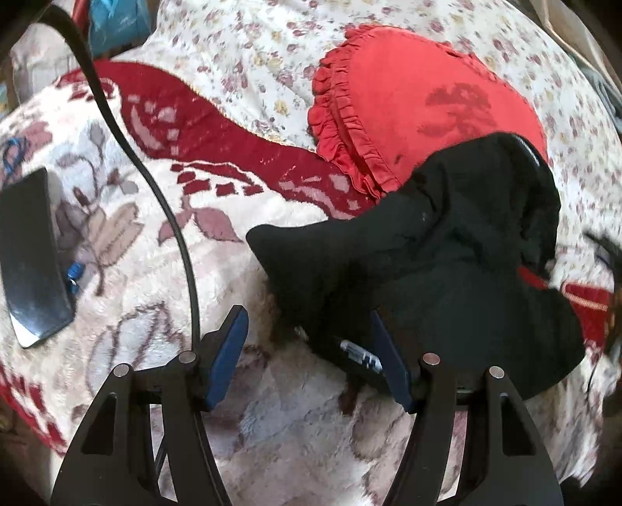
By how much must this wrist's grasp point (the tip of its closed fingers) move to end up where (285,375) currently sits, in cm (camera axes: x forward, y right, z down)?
(0.2, -1.4, 3.8)

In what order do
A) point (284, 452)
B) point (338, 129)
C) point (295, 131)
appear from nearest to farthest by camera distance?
point (284, 452), point (338, 129), point (295, 131)

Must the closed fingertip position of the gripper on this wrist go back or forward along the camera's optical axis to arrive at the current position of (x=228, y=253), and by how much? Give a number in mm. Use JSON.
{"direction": "forward", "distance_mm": 46}

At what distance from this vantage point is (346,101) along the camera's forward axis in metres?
0.244

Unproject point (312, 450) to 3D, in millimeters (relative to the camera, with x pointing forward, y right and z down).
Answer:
(107, 2, 115)

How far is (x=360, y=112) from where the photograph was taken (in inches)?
9.47

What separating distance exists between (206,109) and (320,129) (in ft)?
0.559

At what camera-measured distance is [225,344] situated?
0.085 meters

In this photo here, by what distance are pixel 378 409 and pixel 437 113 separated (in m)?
0.299

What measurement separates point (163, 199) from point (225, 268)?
0.370 feet

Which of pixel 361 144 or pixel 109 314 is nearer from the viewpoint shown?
pixel 109 314

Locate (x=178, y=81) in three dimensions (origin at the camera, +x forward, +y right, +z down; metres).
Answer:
(0.251, -0.196, -0.262)

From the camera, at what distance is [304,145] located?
0.335m

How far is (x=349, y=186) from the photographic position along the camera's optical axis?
0.859ft

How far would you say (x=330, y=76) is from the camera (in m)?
0.265

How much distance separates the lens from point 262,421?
112 millimetres

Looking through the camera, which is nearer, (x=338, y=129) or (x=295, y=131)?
(x=338, y=129)

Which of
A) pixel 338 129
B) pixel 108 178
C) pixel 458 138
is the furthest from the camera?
pixel 338 129

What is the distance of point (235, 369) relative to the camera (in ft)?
0.388

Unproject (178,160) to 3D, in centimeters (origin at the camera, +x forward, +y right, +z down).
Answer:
(25.1, -16.2, -11.8)

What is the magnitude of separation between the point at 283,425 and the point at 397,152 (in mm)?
276

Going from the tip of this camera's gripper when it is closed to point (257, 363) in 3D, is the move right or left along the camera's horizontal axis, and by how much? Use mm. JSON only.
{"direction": "left", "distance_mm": 29}

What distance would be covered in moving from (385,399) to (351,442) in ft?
0.123

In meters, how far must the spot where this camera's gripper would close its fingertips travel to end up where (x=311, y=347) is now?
0.028

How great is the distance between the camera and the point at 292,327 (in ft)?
0.493

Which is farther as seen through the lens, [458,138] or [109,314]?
[458,138]

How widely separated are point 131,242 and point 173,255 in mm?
47
